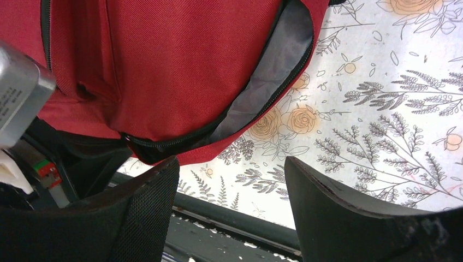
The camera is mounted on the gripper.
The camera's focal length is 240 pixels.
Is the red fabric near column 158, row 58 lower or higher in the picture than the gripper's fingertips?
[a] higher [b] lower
[a] higher
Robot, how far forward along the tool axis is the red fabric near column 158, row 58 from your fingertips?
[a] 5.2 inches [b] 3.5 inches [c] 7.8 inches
[b] 3.5 inches
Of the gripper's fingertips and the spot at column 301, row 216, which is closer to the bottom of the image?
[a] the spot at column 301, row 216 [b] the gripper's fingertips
[a] the spot at column 301, row 216
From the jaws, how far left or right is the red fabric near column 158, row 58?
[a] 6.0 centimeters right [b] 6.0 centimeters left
[b] 6.0 centimeters left
